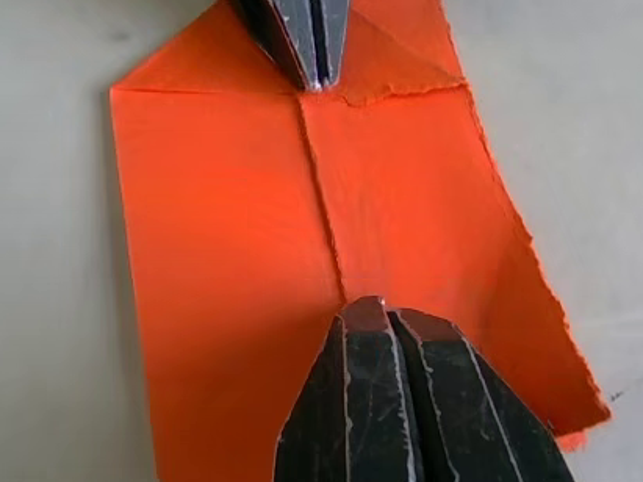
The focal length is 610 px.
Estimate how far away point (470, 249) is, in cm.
11.5
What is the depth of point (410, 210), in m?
0.117
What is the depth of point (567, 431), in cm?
10.2
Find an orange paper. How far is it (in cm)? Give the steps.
Pixel: (279, 205)
Endpoints: (130, 257), (487, 148)
Span in the image = sqrt((487 - 130)^2 + (257 - 148)^2) = 373 px
True span ≈ 7.1 cm
Distance from the camera = focal length * true span / span in the image = 610 * 7.1 / 373 = 11.6 cm
